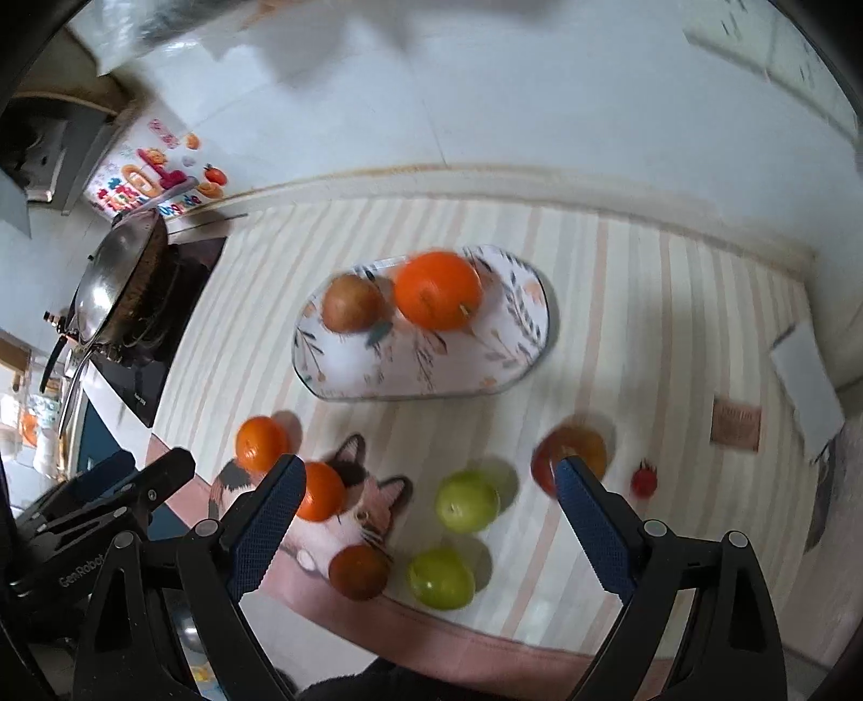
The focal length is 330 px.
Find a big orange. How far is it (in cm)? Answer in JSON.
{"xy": [437, 290], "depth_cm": 27.7}
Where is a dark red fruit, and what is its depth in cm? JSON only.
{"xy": [359, 572], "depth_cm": 24.3}
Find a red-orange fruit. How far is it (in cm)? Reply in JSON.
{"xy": [580, 445], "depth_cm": 22.6}
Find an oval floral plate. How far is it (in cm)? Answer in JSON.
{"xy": [486, 367], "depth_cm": 31.2}
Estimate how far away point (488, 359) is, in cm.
31.6
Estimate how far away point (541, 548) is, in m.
0.25
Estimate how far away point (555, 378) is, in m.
0.30
